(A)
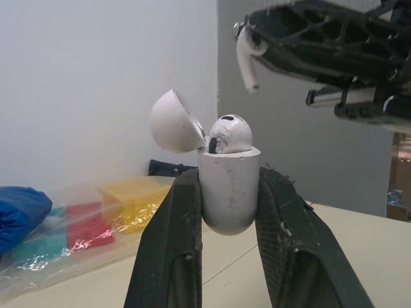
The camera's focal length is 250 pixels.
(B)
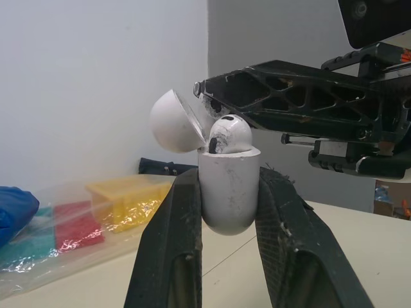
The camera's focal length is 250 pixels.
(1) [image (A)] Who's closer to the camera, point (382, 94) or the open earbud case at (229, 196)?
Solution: the open earbud case at (229, 196)
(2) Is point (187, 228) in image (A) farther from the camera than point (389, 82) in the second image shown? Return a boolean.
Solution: false
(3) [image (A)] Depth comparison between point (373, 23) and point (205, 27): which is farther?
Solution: point (205, 27)
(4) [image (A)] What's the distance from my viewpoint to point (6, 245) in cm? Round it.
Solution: 34 cm
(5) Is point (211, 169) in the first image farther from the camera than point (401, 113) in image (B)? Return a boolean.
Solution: false
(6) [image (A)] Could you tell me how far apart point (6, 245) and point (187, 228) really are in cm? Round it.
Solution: 40 cm
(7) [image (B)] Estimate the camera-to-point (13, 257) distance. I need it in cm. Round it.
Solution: 35 cm
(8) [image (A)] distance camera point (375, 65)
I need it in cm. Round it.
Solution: 10 cm
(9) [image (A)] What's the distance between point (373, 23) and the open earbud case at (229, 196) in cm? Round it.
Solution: 8 cm
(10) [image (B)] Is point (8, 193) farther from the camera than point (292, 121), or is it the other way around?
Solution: point (8, 193)
